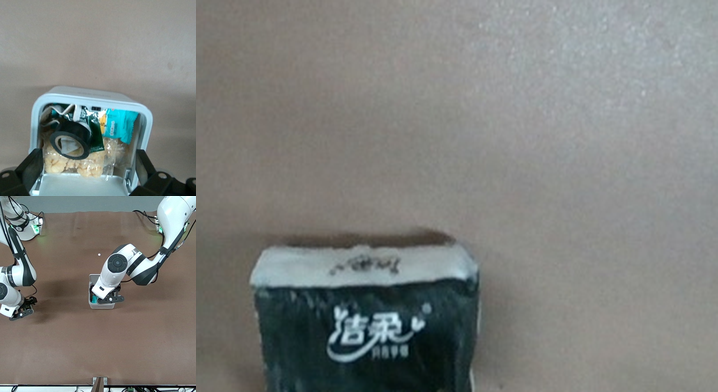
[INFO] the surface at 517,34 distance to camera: 0.166 meters
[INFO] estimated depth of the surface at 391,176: 0.171 meters
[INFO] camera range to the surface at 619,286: 0.188 meters
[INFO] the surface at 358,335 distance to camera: 0.149 meters
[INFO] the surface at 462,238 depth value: 0.178 meters
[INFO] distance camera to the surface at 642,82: 0.174 meters
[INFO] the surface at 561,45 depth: 0.168 meters
